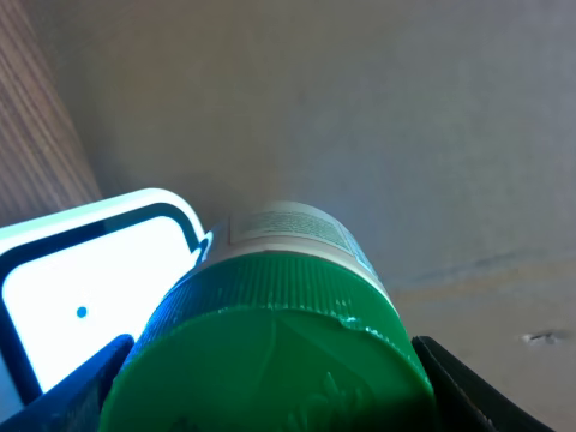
(1) Compare the depth of the surface at 459,381 and the surface at 240,172; which is closer to the camera? Reply in plain English.
Solution: The closer one is the surface at 459,381.
(2) Measure how far the surface at 250,203 and the surface at 459,381 are from each other. Roughly is fine. Reply in plain English.
Solution: It's about 18 cm.
(3) Distance of the surface at 318,185 from the lens? Roughly is fine. Reply in plain English.
Solution: The surface at 318,185 sits about 22 cm away.
(4) The surface at 5,240 vs the surface at 281,89, which is nearer the lens? Reply in plain English.
Solution: The surface at 5,240, by the look of it.
